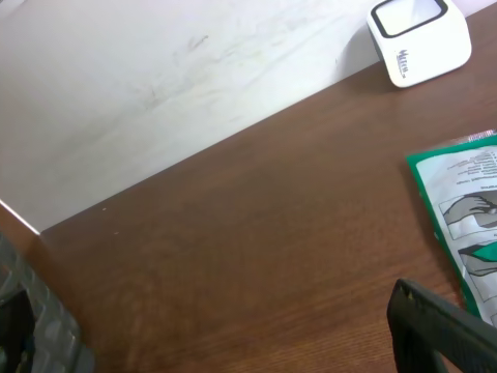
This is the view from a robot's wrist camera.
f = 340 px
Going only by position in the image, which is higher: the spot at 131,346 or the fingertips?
the fingertips
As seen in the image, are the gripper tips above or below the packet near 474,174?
below
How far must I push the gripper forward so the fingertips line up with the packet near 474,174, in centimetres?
17.1 centimetres
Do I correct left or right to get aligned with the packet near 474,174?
right
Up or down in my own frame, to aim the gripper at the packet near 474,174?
down
